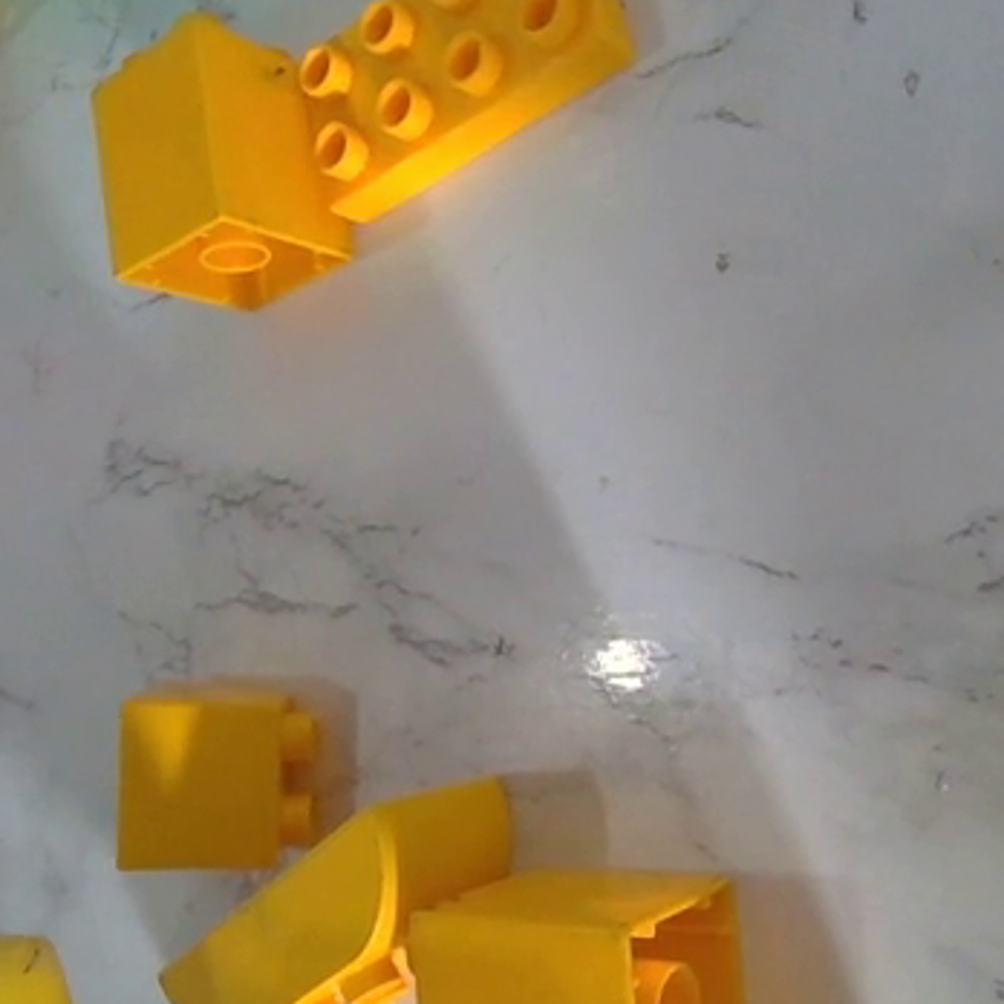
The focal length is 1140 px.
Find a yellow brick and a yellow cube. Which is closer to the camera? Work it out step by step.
Yellow brick: pixel (581, 996), depth ≈ 15.2 cm
Yellow cube: pixel (214, 203), depth ≈ 19.3 cm
Compare the depths: 15.2 < 19.3
Closer: yellow brick
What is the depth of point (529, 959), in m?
0.157
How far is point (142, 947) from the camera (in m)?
0.254
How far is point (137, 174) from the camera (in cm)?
20.5
